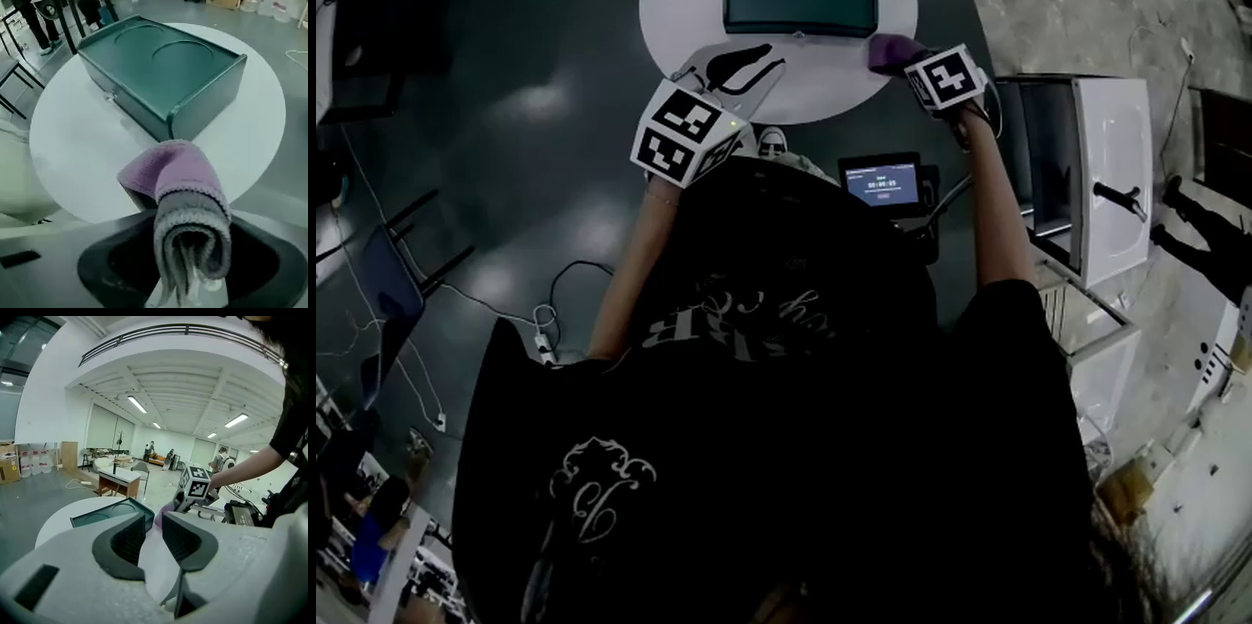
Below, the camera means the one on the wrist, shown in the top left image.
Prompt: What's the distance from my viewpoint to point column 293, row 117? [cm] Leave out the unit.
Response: 80.2

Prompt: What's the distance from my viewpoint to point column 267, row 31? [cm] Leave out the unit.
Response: 124.0

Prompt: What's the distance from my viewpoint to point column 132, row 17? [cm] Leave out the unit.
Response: 24.5

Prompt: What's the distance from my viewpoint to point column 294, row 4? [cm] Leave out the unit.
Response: 102.5

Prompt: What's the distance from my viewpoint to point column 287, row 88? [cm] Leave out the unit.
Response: 89.3

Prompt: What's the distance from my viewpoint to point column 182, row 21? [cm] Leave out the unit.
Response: 153.9

